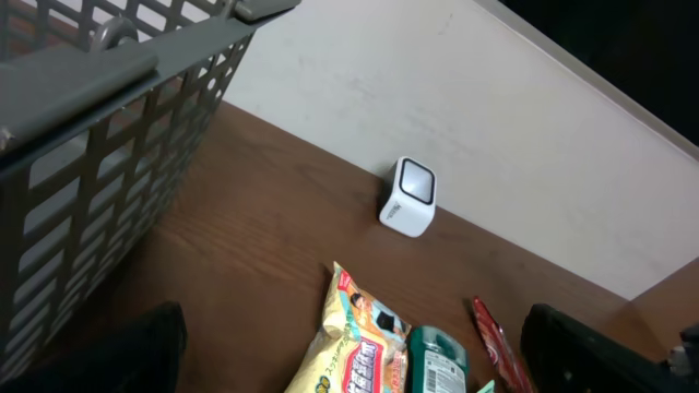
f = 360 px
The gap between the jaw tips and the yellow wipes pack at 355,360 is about 277mm.
